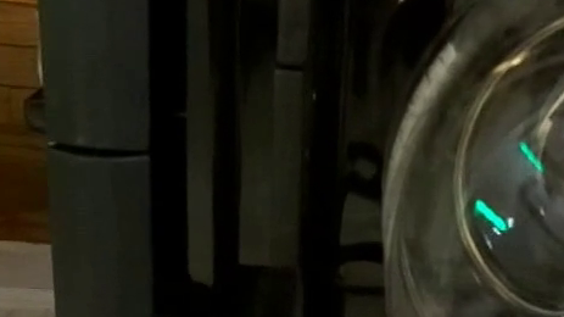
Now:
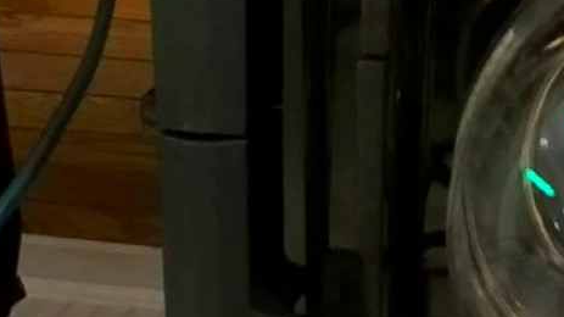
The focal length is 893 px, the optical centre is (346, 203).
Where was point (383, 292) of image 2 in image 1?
out of view
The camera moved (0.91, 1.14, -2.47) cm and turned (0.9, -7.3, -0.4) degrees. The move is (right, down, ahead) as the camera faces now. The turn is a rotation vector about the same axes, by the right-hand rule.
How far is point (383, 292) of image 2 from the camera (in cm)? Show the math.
Same point in image 1: out of view, so can't triangulate
Depth: about 33.1 cm
